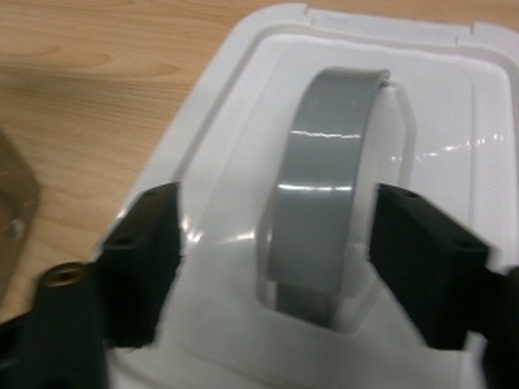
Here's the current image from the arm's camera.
Before I do anything, I need to know how wide the grey handle is.
Options: 0.016m | 0.027m
Answer:
0.027m
Of the white lid and the grey handle, which sits deeper in the scene?
Options: the grey handle | the white lid
Answer:
the white lid
What's the length of the vector from the grey handle near (323, 177) to the white lid near (482, 122)?
Options: 0.107m | 0.159m
Answer:
0.107m
Looking at this picture, how long is the grey handle?
Options: 0.202m | 0.096m
Answer:
0.096m
